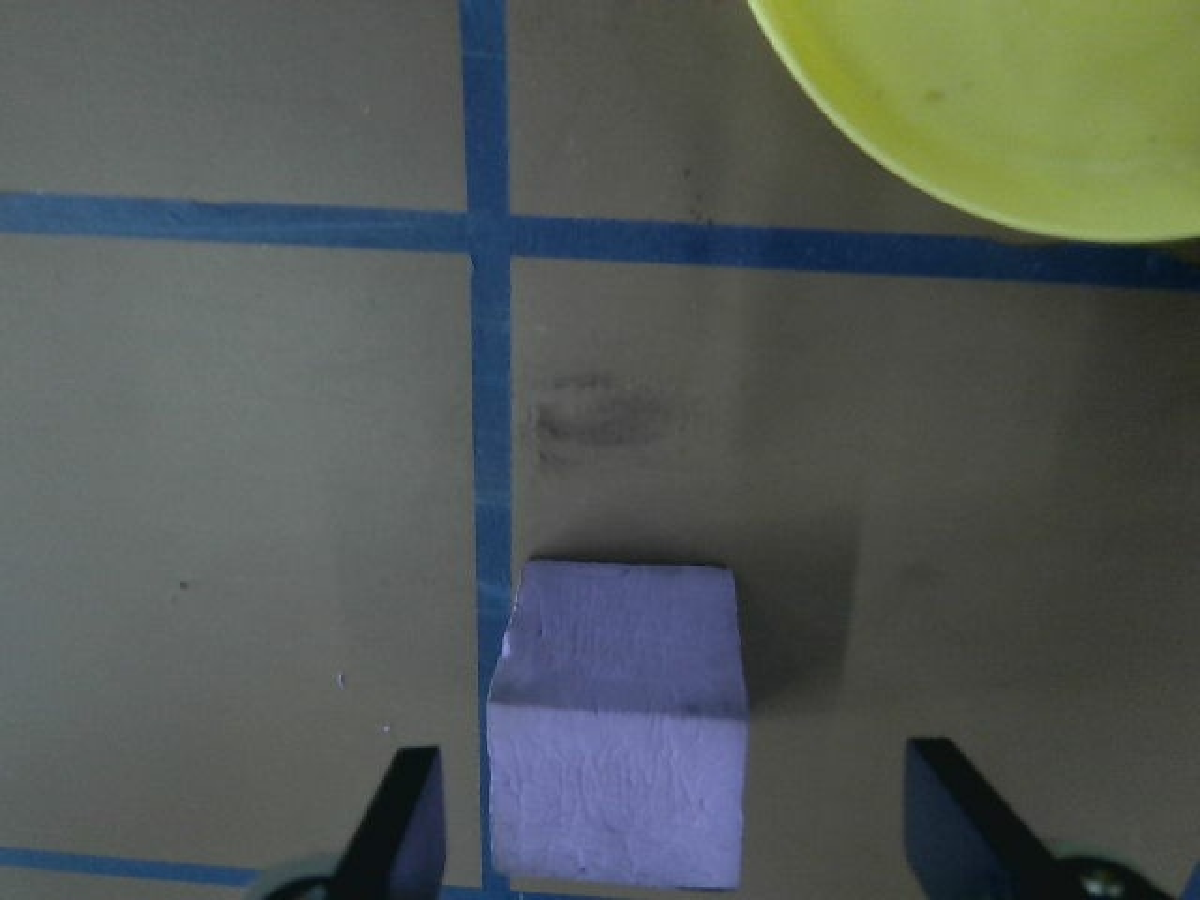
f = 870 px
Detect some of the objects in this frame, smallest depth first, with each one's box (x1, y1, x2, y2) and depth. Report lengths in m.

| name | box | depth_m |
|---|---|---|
| yellow bowl | [750, 0, 1200, 242] | 0.183 |
| purple block | [488, 561, 748, 889] | 0.192 |

